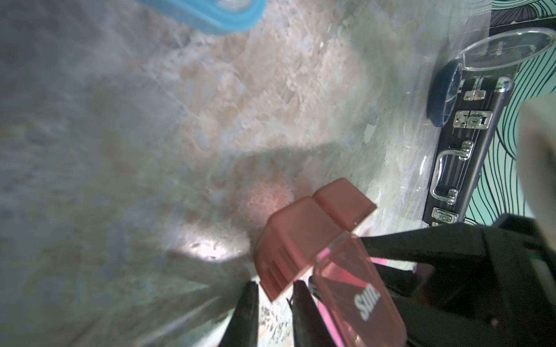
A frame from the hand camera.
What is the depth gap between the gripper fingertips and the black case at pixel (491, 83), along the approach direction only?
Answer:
23.9 centimeters
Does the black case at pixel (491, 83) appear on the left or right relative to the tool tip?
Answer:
Right
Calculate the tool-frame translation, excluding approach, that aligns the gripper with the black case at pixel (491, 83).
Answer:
30.8 centimeters to the right; 7.3 centimeters up
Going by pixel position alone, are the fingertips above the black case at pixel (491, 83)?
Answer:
No
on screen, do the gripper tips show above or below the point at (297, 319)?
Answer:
Above
